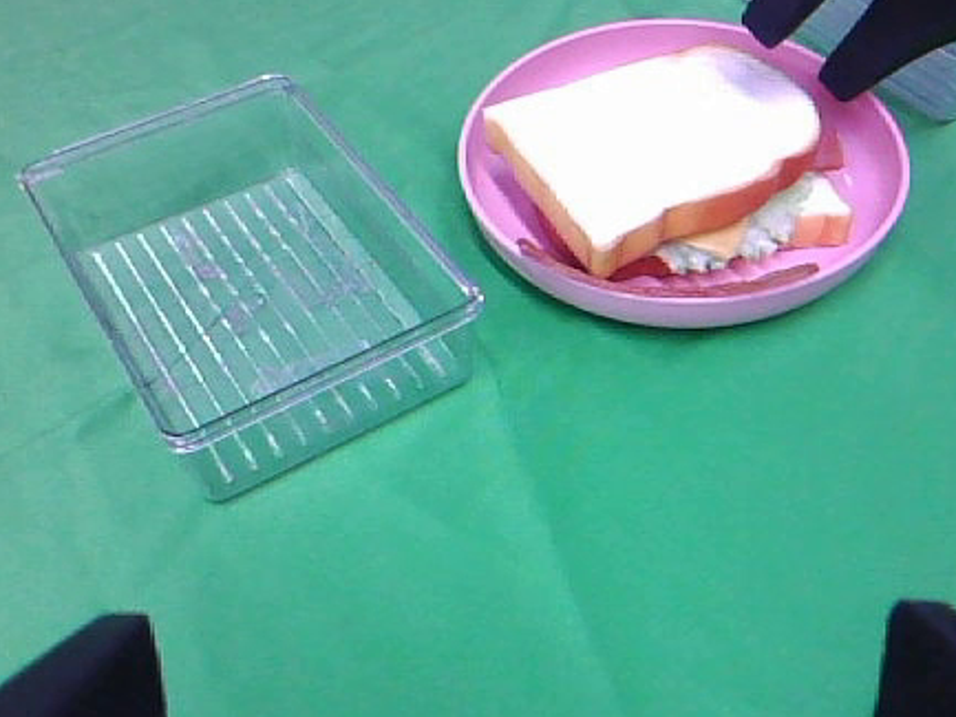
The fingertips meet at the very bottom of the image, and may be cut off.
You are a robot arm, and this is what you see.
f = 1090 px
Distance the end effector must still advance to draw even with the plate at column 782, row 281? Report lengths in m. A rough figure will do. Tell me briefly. Around 0.35 meters to go.
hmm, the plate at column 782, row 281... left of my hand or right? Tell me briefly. Confirmed: right.
